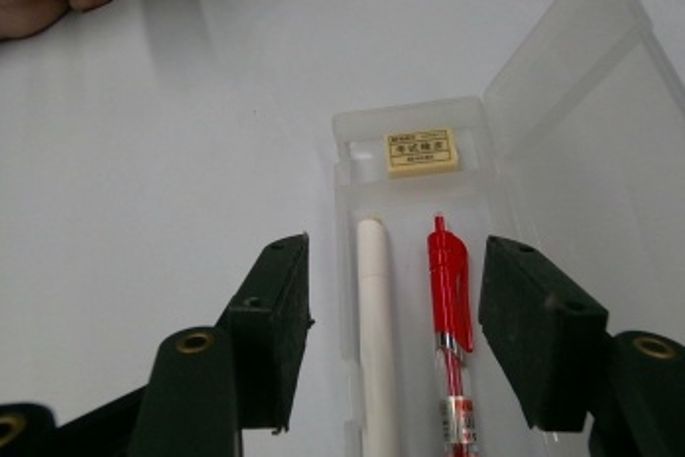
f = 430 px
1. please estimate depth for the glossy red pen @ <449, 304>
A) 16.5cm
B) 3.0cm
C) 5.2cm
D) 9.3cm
A
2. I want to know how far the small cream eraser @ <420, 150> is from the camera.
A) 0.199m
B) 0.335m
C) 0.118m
A
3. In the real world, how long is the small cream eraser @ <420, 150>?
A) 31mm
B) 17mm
A
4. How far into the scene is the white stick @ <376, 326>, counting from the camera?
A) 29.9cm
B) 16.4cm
B
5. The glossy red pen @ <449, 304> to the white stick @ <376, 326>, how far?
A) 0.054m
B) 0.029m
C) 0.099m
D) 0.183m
B
